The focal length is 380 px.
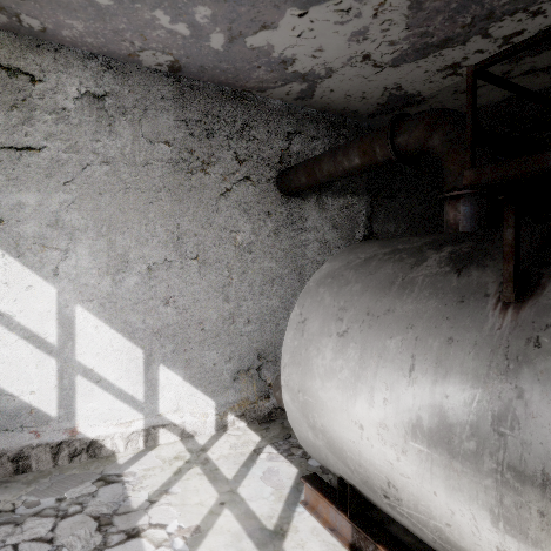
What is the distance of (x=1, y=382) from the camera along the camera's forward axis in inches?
224

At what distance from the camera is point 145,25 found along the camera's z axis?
18.3ft

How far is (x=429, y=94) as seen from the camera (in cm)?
790

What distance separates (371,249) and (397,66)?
398 cm

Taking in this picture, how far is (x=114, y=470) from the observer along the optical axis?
599 centimetres

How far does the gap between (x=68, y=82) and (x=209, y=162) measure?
8.62ft

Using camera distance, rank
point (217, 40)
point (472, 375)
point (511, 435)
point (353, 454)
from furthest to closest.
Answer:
1. point (217, 40)
2. point (353, 454)
3. point (472, 375)
4. point (511, 435)

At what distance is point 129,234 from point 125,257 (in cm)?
43

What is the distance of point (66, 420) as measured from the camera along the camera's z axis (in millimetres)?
6154

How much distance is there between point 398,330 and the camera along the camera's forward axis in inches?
139

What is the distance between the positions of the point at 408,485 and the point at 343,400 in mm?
933

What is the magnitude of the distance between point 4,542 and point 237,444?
365 centimetres

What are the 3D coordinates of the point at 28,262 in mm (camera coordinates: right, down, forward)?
(-3914, -202, 5846)

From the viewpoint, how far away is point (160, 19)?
214 inches

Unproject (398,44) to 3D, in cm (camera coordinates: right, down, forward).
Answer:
(198, -373, 612)

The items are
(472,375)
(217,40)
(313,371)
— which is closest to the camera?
(472,375)

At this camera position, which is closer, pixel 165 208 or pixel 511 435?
pixel 511 435

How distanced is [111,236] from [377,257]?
4.53 m

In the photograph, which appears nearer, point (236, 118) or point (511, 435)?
point (511, 435)

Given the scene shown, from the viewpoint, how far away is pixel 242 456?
655 cm

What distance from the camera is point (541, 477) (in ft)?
7.74

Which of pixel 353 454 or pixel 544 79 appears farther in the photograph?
pixel 544 79

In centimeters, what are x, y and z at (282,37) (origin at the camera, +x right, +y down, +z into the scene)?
(10, -373, 590)
